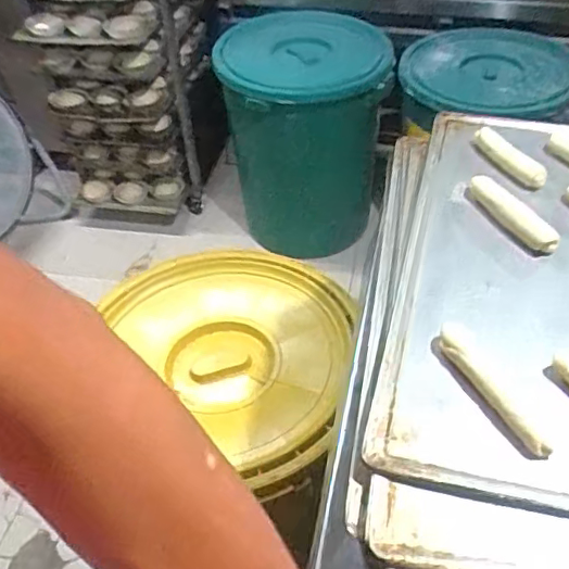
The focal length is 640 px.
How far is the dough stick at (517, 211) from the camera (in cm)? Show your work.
Endpoints: (469, 180), (555, 250)
Actual size ≈ 10.0 cm
Apparent size = √((555 − 469)² + (250 − 180)²) = 111 px
Distance = focal length × actual size / apparent size = 640 × 10.0 / 111 = 57.7 cm
